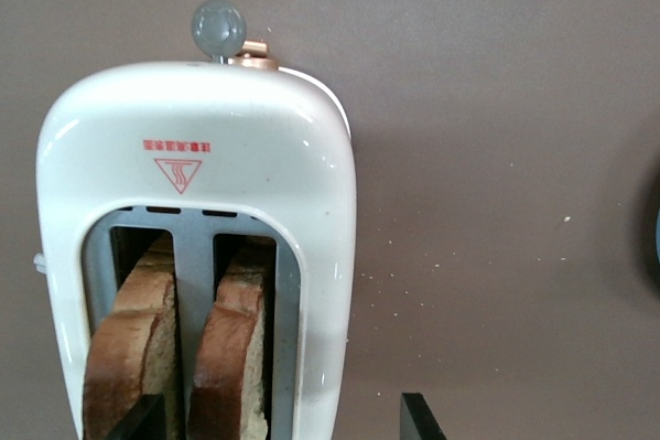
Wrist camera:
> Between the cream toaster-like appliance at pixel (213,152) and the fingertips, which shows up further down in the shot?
The fingertips are further down in the shot.
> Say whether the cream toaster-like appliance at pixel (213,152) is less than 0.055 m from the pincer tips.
No.
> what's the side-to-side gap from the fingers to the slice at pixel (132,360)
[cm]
Maybe 5.2 cm left.
